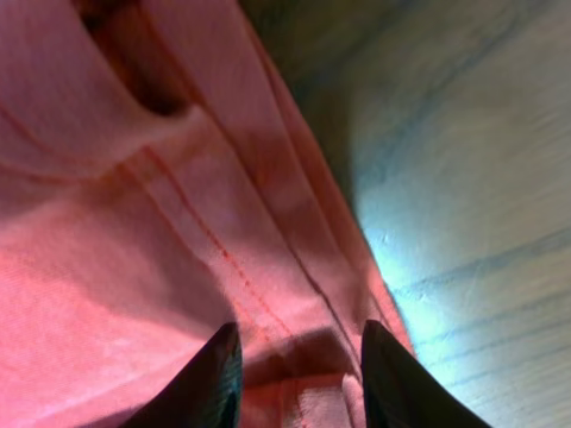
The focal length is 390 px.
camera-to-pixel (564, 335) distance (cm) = 12
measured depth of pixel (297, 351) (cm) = 11
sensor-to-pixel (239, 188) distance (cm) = 8
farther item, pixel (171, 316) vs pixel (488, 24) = pixel (171, 316)
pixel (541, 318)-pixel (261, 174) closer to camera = pixel (261, 174)
